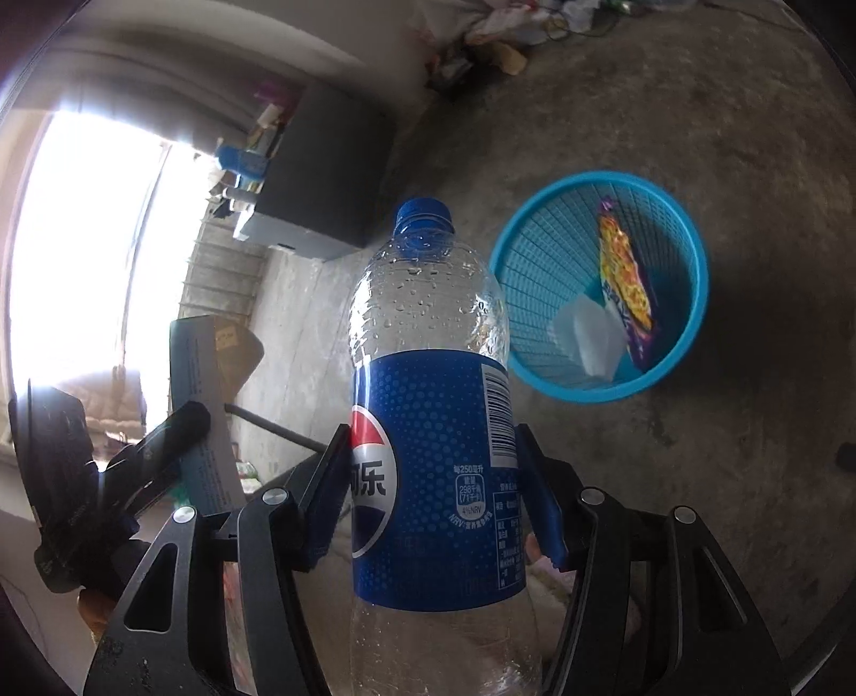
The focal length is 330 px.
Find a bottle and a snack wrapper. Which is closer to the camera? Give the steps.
Bottle: at (408, 603), depth ≈ 7.3 cm
Snack wrapper: at (625, 286), depth ≈ 33.4 cm
Comparison: 7.3 < 33.4
Closer: bottle
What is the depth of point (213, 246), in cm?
179.4
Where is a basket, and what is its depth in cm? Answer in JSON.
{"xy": [545, 259], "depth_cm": 40.1}
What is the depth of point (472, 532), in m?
0.082
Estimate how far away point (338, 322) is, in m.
1.084
